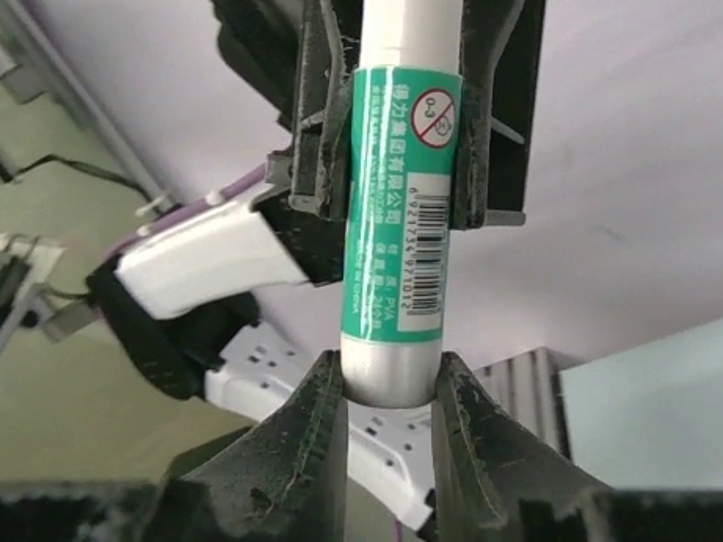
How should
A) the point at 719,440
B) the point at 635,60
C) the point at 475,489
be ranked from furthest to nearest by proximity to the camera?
the point at 635,60 → the point at 719,440 → the point at 475,489

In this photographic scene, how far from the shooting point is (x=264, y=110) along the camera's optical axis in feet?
2.208

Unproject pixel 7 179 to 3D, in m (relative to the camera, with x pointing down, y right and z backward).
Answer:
(-0.076, -0.294, -0.575)

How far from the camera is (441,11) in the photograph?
0.111 m

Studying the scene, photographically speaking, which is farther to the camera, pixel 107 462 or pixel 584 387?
pixel 107 462

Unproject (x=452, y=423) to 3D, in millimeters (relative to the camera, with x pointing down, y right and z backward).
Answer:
(23, 14, -100)

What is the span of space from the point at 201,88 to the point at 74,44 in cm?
12.9

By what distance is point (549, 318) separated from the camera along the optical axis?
2.535 ft

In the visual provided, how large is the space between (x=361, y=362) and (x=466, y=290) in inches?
26.01

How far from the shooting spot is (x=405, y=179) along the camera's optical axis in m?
0.113

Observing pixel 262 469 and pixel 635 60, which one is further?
pixel 635 60

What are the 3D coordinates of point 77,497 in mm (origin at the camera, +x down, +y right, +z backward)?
(12, -15, -35)

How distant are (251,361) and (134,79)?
0.340 m

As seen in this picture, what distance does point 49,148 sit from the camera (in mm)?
727

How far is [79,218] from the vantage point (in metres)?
0.776

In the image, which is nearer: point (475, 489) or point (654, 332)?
point (475, 489)

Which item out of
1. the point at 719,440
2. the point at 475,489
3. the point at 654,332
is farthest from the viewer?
the point at 654,332

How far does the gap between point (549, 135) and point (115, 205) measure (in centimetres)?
47.1

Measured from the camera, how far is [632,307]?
2.450 ft

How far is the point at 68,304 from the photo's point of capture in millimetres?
803

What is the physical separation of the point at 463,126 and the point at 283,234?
0.243 metres

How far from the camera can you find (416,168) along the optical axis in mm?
113
